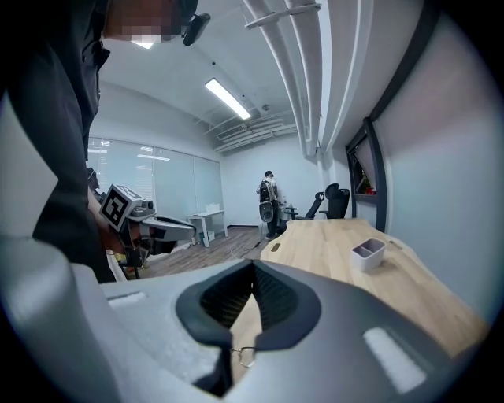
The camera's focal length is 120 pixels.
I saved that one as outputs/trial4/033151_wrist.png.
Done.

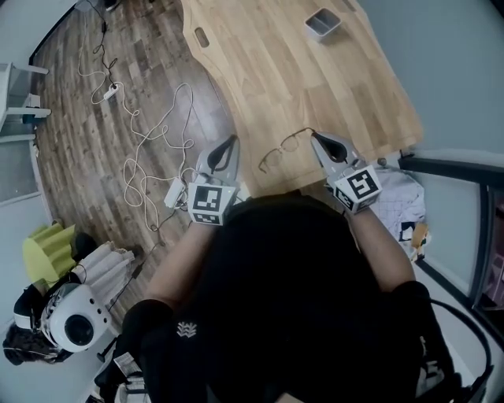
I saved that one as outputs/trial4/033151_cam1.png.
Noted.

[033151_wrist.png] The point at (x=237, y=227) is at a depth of 4.24 meters.
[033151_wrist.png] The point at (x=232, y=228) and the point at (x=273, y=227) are 1.80 meters apart.
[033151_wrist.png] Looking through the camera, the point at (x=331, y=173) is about 2.37 meters away.
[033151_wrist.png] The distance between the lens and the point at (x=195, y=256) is 2.16 meters.
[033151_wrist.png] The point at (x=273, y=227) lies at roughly 2.92 meters from the camera.
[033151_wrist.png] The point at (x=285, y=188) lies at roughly 3.50 meters from the camera.
